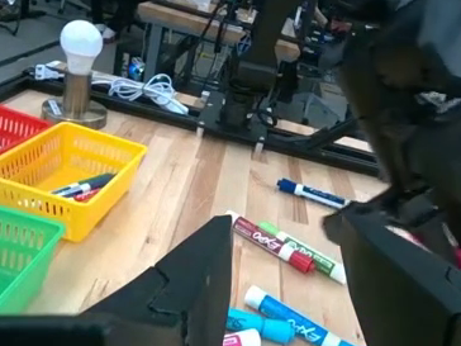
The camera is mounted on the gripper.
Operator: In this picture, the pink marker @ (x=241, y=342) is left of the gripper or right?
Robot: left
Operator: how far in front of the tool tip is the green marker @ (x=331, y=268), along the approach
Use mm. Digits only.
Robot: 297
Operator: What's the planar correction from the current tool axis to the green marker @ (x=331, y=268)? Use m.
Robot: 0.076 to the right, 0.212 down
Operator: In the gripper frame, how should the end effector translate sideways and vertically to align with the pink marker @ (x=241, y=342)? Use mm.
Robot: 21 to the left, 196 down
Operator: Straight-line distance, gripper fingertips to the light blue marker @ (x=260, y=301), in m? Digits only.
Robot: 0.293
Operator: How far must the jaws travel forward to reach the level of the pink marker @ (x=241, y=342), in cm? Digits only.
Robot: 16.7
